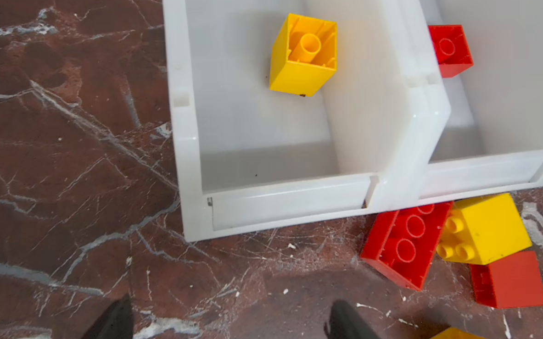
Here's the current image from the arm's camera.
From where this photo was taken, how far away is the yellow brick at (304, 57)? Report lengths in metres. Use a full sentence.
The yellow brick at (304, 57) lies at roughly 0.19 m from the camera.
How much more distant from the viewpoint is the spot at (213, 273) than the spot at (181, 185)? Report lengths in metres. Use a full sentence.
Seen from the camera, the spot at (213, 273) lies further off than the spot at (181, 185) by about 0.05 m.
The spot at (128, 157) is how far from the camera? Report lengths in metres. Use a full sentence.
Judging by eye, the spot at (128, 157) is 0.19 m from the camera.
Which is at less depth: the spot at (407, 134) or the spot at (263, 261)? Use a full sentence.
From the camera's viewpoint, the closer of the spot at (407, 134) and the spot at (263, 261) is the spot at (407, 134).
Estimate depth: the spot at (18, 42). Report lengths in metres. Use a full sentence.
Seen from the camera, the spot at (18, 42) lies at a depth of 0.18 m.
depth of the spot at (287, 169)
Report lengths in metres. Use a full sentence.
The estimated depth of the spot at (287, 169) from the camera is 0.21 m.
